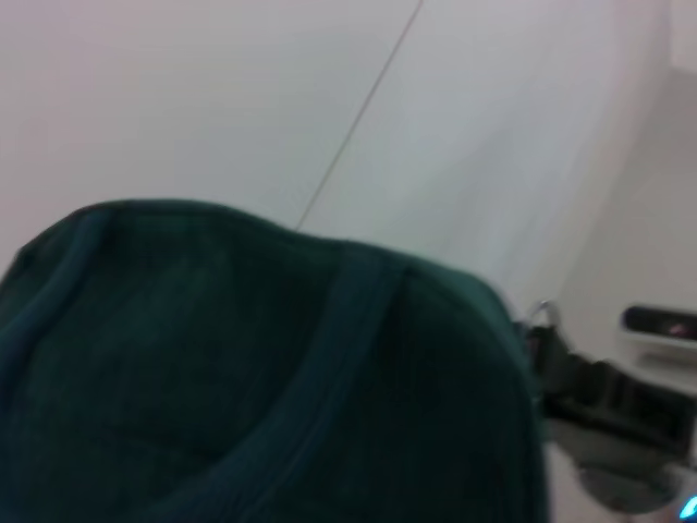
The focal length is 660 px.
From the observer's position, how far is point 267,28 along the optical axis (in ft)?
1.74

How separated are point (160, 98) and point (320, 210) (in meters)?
0.24

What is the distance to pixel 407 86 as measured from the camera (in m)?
0.71

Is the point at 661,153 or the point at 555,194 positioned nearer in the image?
the point at 555,194

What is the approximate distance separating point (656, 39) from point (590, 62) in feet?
1.01

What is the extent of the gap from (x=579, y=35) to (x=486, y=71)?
10.87 inches

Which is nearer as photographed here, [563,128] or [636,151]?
[563,128]

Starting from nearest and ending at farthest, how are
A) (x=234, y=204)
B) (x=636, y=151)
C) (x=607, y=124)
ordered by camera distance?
(x=234, y=204), (x=607, y=124), (x=636, y=151)

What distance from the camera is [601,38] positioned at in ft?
3.55

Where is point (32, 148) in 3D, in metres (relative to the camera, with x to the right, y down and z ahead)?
(-0.196, -0.073, 0.424)

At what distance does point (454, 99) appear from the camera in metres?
0.80

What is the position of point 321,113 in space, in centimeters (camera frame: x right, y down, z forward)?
(-1.9, -14.1, 62.2)

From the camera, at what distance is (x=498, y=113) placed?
896 millimetres

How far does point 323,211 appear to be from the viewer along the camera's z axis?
68.6 cm

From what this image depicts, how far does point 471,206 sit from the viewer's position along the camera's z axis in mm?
948

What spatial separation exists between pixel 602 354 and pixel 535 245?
1.145 ft

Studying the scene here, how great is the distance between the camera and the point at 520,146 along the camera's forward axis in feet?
3.27

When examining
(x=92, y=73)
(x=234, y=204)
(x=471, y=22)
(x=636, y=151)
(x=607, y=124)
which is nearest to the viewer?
(x=92, y=73)

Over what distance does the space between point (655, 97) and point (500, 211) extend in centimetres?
65.7

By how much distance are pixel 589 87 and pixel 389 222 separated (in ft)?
1.80

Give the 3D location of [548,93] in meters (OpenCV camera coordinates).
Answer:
(0.309, -0.256, 1.000)

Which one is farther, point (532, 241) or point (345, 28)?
point (532, 241)

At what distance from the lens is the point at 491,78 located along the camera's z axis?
0.84 m
